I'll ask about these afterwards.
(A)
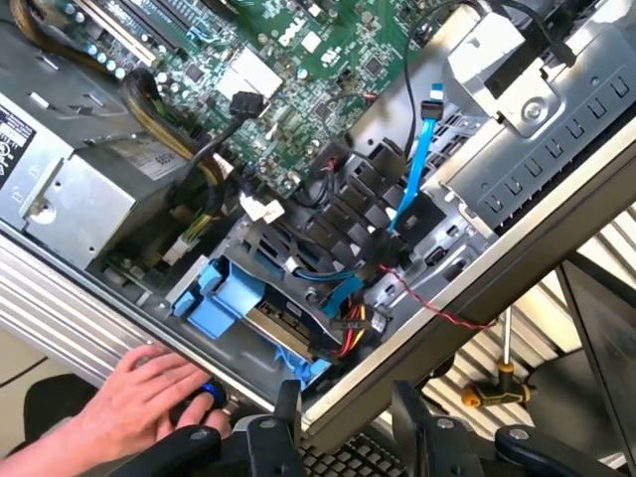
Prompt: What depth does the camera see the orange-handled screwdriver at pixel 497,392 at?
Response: It's roughly 18.9 in from the lens.

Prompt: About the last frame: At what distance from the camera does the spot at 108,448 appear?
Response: 16.6 in.

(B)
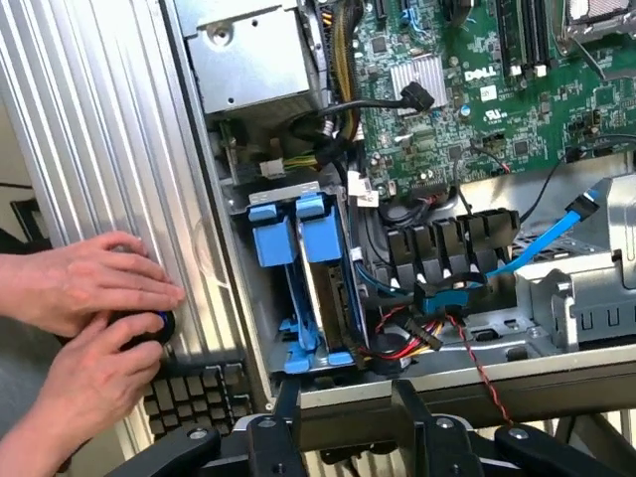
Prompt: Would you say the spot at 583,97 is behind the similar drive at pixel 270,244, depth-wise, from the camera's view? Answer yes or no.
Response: Yes.

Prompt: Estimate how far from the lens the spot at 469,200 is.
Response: About 14.9 in.

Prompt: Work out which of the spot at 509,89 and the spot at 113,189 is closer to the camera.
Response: The spot at 509,89, it seems.

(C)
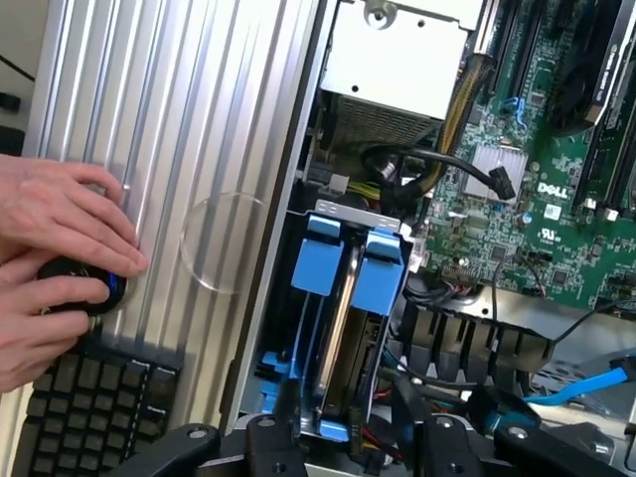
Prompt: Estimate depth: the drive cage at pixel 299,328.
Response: I'd say 9.0 in.

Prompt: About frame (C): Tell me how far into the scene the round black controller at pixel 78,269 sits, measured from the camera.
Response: About 12.4 in.

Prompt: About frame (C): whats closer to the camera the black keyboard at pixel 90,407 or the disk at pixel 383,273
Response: It looks like the disk is nearer.

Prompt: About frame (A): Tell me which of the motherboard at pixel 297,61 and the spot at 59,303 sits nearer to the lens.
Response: The closer one is the motherboard at pixel 297,61.

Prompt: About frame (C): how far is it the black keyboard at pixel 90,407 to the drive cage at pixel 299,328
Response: It comes to 9.5 in.

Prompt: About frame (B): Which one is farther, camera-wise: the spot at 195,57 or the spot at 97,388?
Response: The spot at 97,388 lies farther out.

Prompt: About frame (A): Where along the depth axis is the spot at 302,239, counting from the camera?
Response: Somewhere near 15.5 in.

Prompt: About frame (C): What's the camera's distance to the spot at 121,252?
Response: Depth: 13.1 in.

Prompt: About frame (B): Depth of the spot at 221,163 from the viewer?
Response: Approximately 9.3 in.

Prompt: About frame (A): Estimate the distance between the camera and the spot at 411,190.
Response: Somewhere near 10.4 in.

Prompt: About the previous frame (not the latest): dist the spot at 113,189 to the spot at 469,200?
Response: Estimated: 14.4 in.

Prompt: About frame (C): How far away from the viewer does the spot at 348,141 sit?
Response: Estimated at 11.5 in.

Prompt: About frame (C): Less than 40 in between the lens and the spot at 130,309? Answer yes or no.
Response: Yes.

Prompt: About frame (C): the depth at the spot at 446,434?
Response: Approximately 3.6 in.

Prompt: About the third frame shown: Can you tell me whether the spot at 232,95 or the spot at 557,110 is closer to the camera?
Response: That's the spot at 557,110.

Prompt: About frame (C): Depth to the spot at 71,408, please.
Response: 13.5 in or so.

